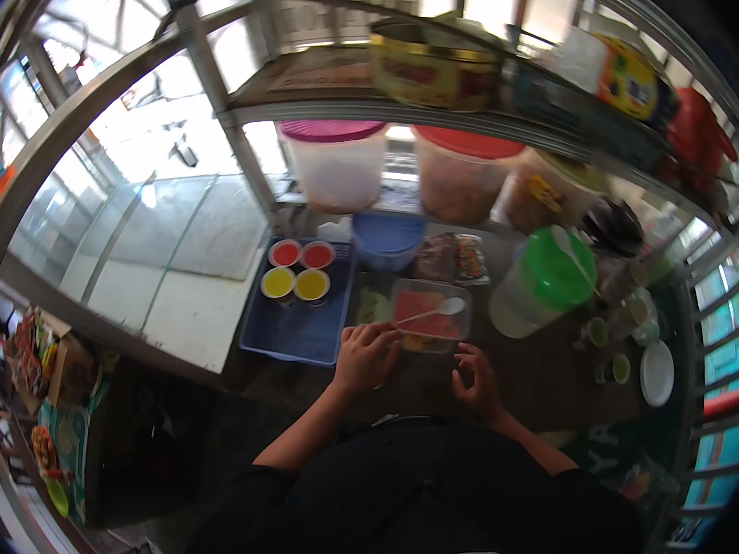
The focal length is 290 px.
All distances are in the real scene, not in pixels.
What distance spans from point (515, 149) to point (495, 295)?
39.4 cm

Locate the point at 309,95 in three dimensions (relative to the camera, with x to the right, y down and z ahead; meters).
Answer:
(-0.082, -0.259, 0.340)

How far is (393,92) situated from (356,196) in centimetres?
28.6

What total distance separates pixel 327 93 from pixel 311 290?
0.403 metres

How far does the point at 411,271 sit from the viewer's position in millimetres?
704

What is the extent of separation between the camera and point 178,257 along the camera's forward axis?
25.20 inches

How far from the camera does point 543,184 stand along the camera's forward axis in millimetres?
438

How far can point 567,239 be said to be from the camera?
0.434 m

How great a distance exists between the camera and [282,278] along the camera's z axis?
0.616 meters

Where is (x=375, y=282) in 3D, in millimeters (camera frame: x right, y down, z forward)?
(15, 14, 732)

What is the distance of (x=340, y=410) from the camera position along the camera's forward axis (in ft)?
1.396

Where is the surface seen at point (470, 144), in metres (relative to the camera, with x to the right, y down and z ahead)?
(0.159, -0.204, 0.387)

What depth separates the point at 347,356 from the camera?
44.6cm

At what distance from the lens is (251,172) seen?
1.539ft

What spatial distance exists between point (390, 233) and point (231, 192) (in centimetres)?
52.0

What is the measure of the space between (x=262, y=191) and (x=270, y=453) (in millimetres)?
481

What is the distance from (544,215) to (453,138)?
11.16 inches

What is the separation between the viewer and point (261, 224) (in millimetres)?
675
